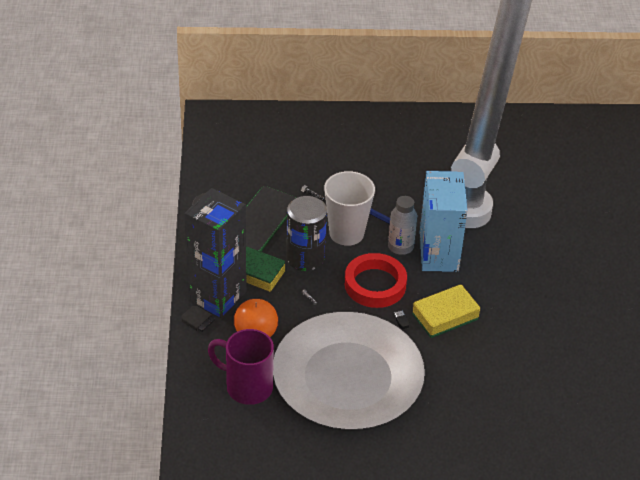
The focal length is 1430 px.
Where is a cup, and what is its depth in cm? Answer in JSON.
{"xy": [348, 206], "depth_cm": 241.5}
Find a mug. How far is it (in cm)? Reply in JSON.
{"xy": [247, 365], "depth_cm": 217.6}
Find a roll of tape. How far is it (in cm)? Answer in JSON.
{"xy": [372, 296], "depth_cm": 238.3}
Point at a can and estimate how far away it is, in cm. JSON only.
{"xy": [306, 233], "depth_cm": 238.3}
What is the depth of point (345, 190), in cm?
249.6
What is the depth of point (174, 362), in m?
2.299
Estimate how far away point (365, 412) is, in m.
2.230
